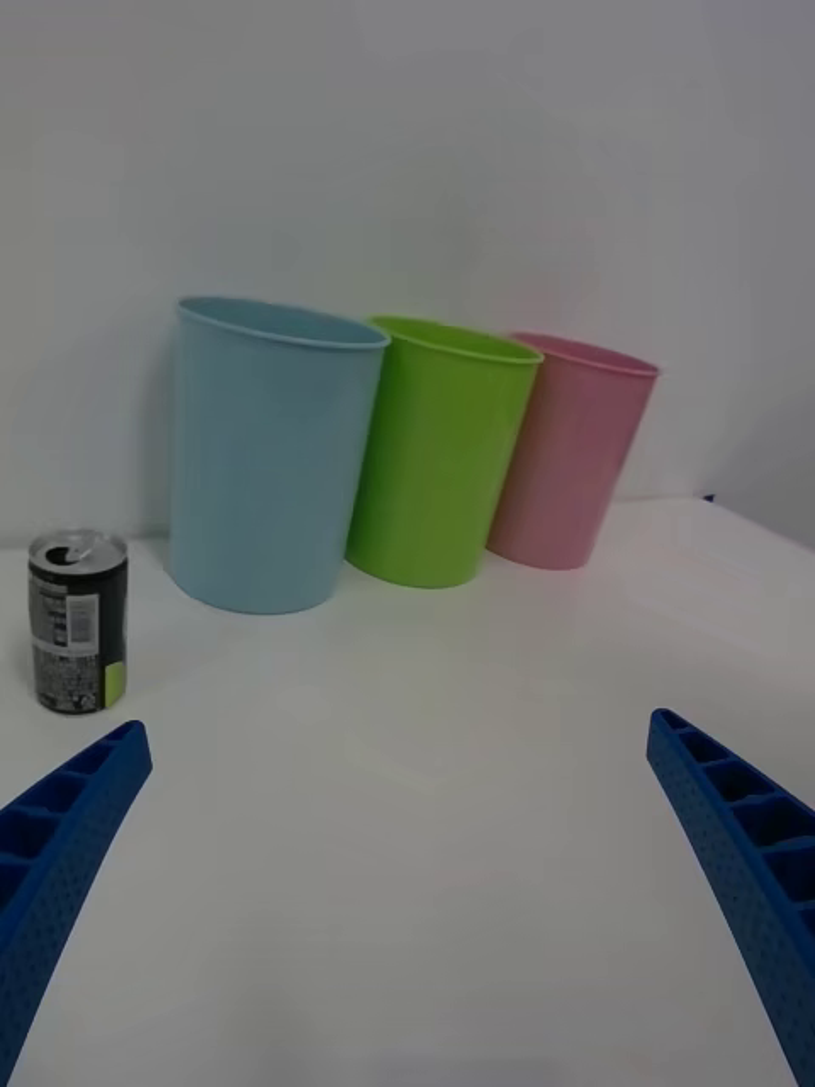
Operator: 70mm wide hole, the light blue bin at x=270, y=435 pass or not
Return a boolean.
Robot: false
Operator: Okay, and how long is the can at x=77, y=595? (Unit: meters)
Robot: 0.11m
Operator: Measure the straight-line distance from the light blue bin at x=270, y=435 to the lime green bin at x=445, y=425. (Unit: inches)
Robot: 6in
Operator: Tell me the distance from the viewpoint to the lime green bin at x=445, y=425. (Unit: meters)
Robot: 0.57m
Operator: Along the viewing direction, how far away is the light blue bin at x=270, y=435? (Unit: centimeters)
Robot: 48cm
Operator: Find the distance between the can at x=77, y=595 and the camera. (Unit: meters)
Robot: 0.37m
